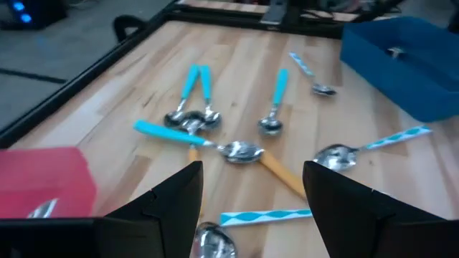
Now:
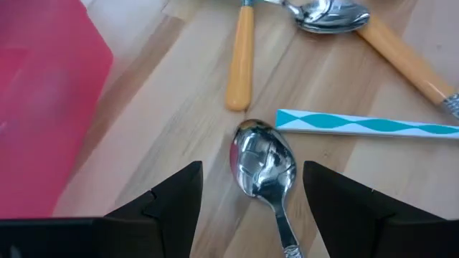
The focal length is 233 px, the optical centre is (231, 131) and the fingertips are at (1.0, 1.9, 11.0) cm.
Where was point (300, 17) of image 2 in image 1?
[226, 154]
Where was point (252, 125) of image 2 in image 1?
[206, 226]
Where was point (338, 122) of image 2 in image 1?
[255, 216]
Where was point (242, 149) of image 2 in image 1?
[201, 244]
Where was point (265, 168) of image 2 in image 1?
[217, 254]
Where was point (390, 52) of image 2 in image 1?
[277, 171]
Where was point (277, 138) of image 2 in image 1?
[222, 232]
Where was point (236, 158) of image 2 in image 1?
[198, 251]
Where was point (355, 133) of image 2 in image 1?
[264, 221]
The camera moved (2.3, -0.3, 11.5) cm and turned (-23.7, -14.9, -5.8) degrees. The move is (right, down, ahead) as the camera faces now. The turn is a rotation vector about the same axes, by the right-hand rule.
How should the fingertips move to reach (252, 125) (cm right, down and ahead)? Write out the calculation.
Same point in image 1: (206, 226)
Lens distortion: small
Without the rotation = (206, 226) rotated by (23.7, 14.9, 5.8) degrees = (263, 125)
Shift in x = 263 - 252 = 11 px
Pixels from centre = 263 - 231 = 32 px
Depth = (focal length × move right - pixels from centre × move ahead) / shift = (233 × 2.3 - 32 × 11.5) / 11 = (535.9 - 368) / 11 = 167.9 / 11 = 15.3 cm
Right of the camera = (x - centre x) × depth / focal length = (252 - 231) × 15.3 / 233 = 1.4 cm
Down from the camera = (y - centre y) × depth / focal length = (125 - 131) × 15.3 / 233 = -0.4 cm
From the fingertips = (right, down, depth) - fingertips = (1.4, -0.4, 15.3) - (1.0, 1.9, 11.0) = (0.4, -2.3, 4.3) cm
Would closing now pinch that exact spot? no
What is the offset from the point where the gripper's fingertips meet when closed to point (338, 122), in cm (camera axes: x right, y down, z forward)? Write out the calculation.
Same point in image 1: (255, 216)
Lens distortion: small
Without the rotation = (255, 216) rotated by (23.7, 14.9, 5.8) degrees = (312, 123)
Shift in x = 312 - 338 = -26 px
Pixels from centre = 312 - 231 = 81 px
Depth = (focal length × move right - pixels from centre × move ahead) / shift = (233 × 2.3 - 81 × 11.5) / (-26) = (535.9 - 931.5) / (-26) = -395.6 / (-26) = 15.2 cm
Right of the camera = (x - centre x) × depth / focal length = (338 - 231) × 15.2 / 233 = 7.0 cm
Down from the camera = (y - centre y) × depth / focal length = (122 - 131) × 15.2 / 233 = -0.6 cm
From the fingertips = (right, down, depth) - fingertips = (7.0, -0.6, 15.2) - (1.0, 1.9, 11.0) = (6.0, -2.5, 4.2) cm
Would closing now pinch that exact spot? no
